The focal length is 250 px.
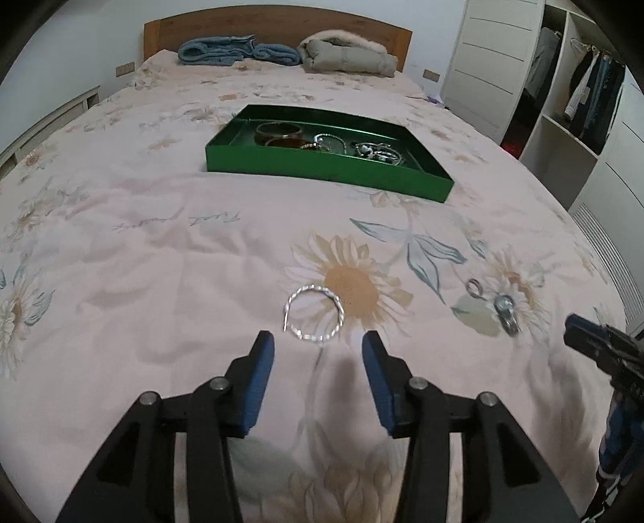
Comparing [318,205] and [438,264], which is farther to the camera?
[318,205]

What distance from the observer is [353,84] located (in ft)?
2.862

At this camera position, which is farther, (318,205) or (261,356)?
(318,205)

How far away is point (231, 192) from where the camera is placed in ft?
0.749

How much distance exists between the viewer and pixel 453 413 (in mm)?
65

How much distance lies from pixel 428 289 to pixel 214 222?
190 millimetres

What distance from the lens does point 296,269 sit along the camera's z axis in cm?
18.1

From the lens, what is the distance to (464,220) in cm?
26.5

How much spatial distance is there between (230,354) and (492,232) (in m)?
0.323

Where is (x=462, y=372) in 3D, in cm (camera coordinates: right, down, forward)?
(10.3, 7.3, 14.6)

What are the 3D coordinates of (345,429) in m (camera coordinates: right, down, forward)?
(0.015, 0.088, 0.117)

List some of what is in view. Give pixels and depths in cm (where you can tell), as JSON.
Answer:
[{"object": "wardrobe", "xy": [564, 93]}, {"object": "beige rolled coat", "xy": [346, 52]}, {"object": "green tray", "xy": [322, 165], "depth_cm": 25.1}, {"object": "twisted silver bangle", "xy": [314, 313]}, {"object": "watch", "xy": [506, 310], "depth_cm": 18.8}]

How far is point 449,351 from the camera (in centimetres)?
15.6

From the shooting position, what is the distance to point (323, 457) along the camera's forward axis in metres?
0.106

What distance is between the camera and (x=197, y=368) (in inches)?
4.99

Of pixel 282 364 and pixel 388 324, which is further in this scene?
pixel 388 324

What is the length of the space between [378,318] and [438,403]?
0.335 ft

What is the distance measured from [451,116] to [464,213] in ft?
3.134
